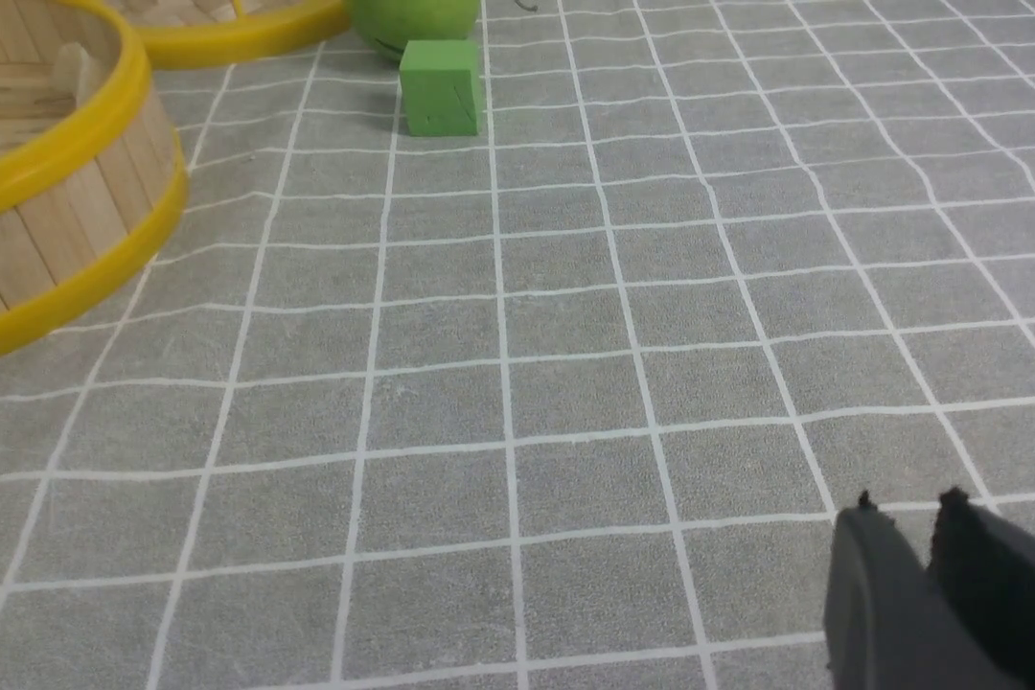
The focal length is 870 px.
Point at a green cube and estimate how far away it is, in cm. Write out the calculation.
Pixel: (439, 65)
Edge pixels: (441, 40), (441, 136)
Span in pixels = 136 - 40 = 96 px
Physical span ~ 4.6 cm
Depth = focal length * physical span / span in pixels = 870 * 4.6 / 96 = 41.7 cm
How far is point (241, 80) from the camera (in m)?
0.48
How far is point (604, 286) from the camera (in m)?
0.35
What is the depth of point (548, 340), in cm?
32.2
